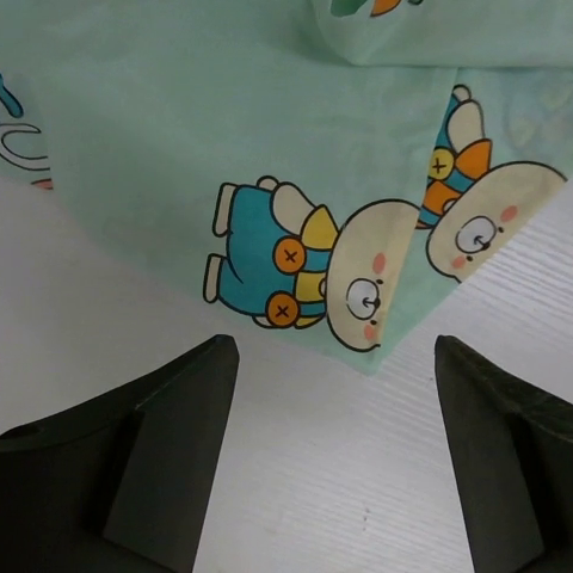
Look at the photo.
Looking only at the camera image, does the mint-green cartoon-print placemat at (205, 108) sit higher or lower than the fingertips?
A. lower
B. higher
B. higher
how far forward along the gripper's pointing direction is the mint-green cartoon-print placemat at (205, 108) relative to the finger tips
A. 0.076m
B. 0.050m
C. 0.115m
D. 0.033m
C. 0.115m
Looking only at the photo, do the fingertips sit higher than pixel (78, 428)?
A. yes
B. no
A. yes
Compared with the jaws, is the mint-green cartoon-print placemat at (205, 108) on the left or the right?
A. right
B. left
B. left
